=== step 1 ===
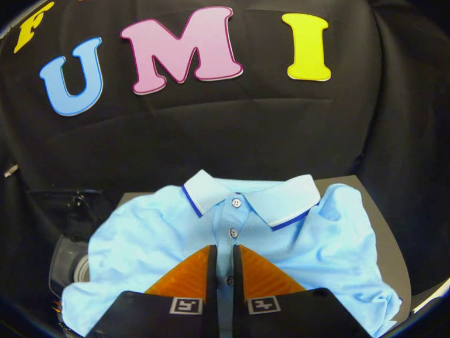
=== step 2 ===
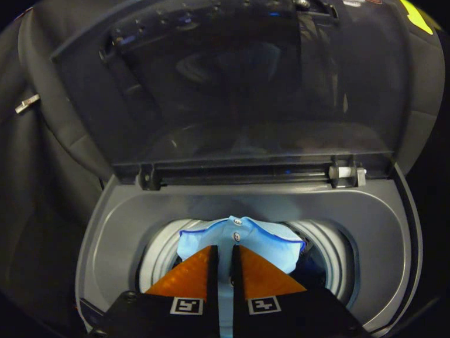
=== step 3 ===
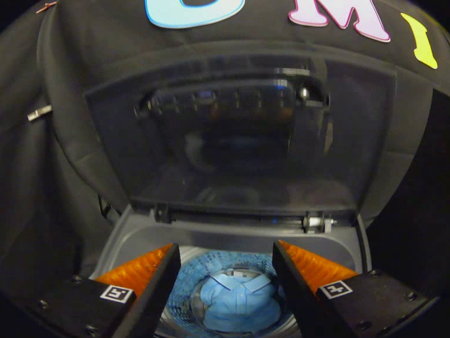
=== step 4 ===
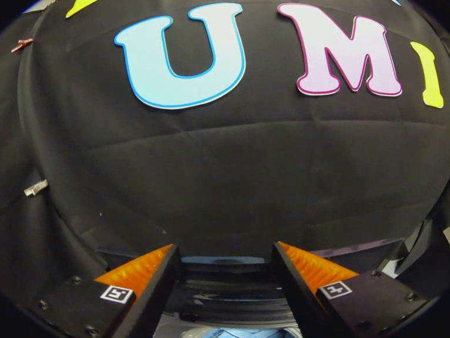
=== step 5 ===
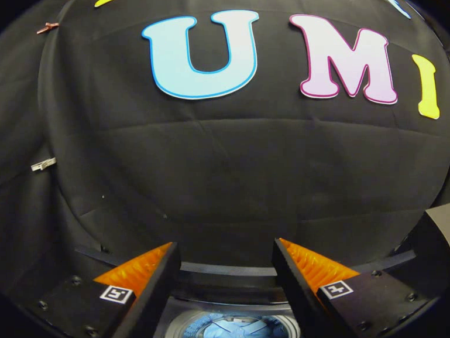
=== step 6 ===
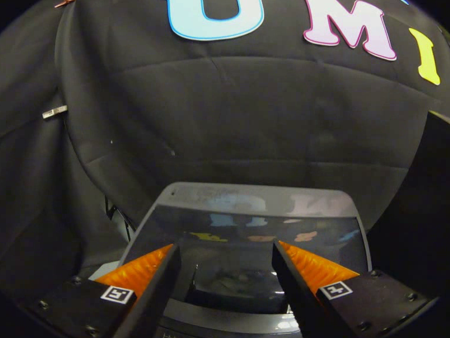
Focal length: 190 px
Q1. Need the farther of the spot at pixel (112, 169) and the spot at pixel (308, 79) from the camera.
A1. spot at pixel (112, 169)

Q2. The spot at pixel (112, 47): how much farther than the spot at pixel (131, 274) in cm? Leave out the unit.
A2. 33.7

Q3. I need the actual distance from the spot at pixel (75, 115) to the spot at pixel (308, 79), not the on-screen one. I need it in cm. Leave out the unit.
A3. 81.5

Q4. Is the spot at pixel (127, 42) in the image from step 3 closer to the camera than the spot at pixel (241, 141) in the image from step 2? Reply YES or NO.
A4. NO

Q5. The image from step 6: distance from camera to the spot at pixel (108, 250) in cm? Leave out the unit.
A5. 79.8

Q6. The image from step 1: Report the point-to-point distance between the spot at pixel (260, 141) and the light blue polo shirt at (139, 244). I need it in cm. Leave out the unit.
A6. 57.0

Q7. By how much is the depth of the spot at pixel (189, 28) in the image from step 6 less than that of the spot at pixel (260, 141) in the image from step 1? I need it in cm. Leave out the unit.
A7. 26.3

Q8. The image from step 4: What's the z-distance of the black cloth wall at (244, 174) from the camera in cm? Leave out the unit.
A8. 47.9

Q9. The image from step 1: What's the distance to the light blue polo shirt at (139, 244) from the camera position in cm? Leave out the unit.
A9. 17.5

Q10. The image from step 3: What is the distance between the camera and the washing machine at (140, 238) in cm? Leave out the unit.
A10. 26.1

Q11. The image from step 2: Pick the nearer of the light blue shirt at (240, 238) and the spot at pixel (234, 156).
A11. light blue shirt at (240, 238)

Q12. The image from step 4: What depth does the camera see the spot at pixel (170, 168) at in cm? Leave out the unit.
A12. 48.0

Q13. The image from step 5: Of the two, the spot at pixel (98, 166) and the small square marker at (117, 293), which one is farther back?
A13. spot at pixel (98, 166)

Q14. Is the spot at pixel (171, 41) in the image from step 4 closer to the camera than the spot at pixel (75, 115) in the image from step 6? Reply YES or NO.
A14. YES

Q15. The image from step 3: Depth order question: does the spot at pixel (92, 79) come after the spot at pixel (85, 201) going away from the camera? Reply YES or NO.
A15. NO

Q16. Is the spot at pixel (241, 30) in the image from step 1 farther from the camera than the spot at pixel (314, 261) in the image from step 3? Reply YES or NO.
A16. YES

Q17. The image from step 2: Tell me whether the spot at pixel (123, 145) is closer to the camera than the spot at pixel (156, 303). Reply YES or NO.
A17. NO

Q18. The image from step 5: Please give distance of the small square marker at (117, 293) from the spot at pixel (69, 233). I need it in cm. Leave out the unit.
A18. 80.4

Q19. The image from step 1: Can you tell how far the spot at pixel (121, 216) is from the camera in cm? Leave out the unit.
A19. 20.8

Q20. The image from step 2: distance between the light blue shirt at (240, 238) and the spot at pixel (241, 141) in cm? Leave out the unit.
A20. 10.4

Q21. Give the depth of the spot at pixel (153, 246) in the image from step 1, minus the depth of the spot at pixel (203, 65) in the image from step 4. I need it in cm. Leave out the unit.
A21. -19.3

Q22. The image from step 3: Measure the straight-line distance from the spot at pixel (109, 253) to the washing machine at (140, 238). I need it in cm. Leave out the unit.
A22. 6.0

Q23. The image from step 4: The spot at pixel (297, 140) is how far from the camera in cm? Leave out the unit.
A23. 43.5

